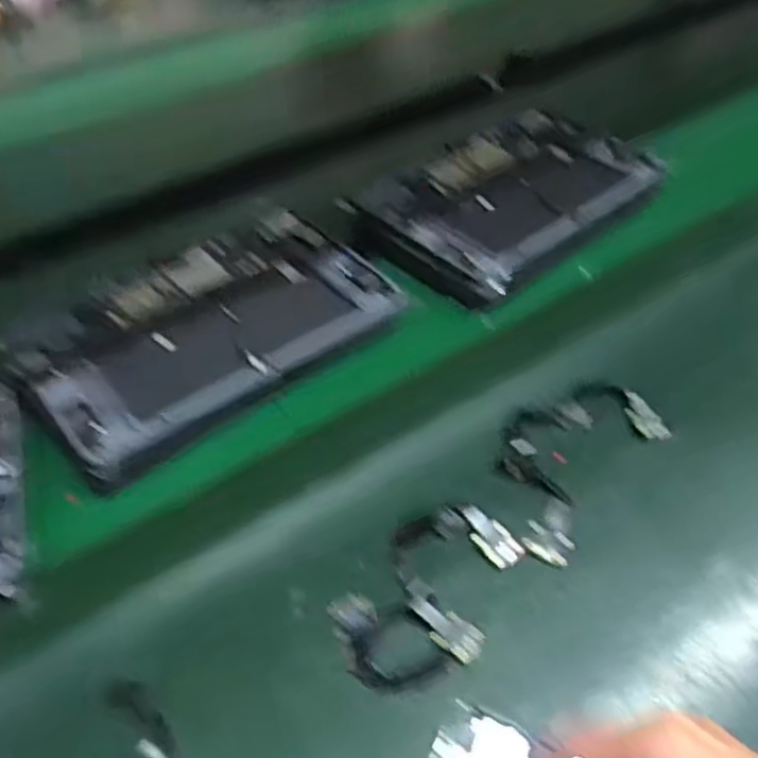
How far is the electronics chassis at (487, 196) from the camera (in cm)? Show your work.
Opposite edges: (348, 204), (664, 165)
Real size ≈ 28.9 cm
Apparent size = sqrt((664 - 348)^2 + (204 - 165)^2) = 318 px
Focal length ≈ 760 px
Distance from the camera = focal length * real size / apparent size = 760 * 28.9 / 318 = 69.1 cm
